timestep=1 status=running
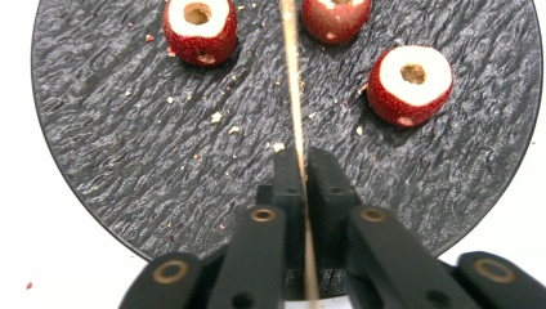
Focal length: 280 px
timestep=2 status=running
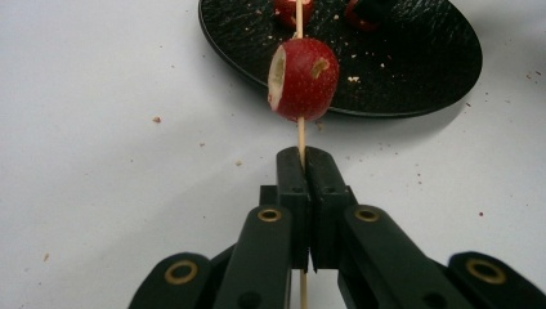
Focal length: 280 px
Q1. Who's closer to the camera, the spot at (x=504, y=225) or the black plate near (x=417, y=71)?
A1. the spot at (x=504, y=225)

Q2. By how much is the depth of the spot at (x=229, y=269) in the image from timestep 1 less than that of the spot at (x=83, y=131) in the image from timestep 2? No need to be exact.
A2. 0.10 meters

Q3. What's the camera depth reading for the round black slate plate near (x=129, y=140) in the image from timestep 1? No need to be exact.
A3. 0.11 meters

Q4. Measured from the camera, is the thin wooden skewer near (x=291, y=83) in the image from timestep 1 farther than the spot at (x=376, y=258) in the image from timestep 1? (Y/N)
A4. Y

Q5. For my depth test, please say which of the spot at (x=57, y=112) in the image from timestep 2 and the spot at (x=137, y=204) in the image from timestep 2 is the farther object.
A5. the spot at (x=57, y=112) in the image from timestep 2

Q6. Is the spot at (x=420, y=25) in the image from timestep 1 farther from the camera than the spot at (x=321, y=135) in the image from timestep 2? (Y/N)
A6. N

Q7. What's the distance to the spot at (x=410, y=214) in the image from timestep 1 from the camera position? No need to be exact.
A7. 0.11 meters

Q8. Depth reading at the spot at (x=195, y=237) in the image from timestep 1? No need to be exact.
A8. 0.10 meters

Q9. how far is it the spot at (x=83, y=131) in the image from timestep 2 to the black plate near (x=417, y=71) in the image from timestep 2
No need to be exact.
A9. 0.22 meters

